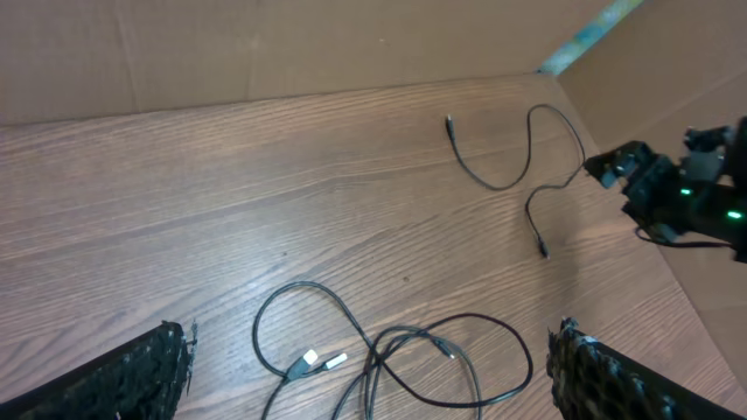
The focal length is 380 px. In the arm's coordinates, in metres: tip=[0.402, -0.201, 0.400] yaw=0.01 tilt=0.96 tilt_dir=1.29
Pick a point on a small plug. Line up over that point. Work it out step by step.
Small plug: at (299, 368)
Where the gripper would land: (238, 378)
Offset right in the image ≈ 0.068 m
Offset up in the image ≈ 0.013 m
Image right, in the arm's axes = (cos(yaw), sin(yaw)) = (cos(0.01), sin(0.01)) = (1.000, 0.010)
Image up, in the arm's axes = (-sin(yaw), cos(yaw)) = (-0.010, 1.000)
Move = offset right × image right + offset up × image up = 0.068 × (1.000, 0.010) + 0.013 × (-0.010, 1.000) = (0.068, 0.014) m
New position = tip + move = (0.402, -0.201) + (0.068, 0.014) = (0.470, -0.187) m
Length of the move = √(0.068² + 0.014²) = 0.069 m
Lined up before the move (within 0.02 m)? 0.069 ≥ 0.02, so no
